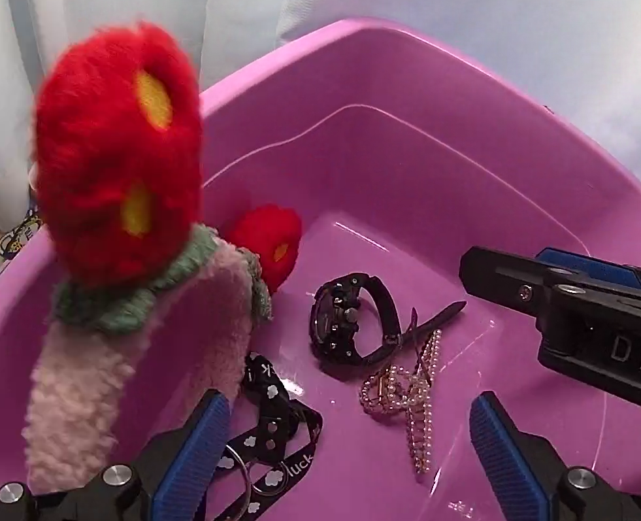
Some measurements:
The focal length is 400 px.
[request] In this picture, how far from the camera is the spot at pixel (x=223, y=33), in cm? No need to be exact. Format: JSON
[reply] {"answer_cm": 32}
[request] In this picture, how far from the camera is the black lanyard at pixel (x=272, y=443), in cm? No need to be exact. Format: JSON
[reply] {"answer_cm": 25}
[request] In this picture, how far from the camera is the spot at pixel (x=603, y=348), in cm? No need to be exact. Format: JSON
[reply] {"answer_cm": 7}
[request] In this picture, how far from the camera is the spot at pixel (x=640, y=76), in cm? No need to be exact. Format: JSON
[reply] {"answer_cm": 18}
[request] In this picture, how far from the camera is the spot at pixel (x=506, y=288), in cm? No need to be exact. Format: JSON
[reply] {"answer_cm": 13}
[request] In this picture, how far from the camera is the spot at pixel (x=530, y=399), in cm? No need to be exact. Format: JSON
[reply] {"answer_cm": 23}
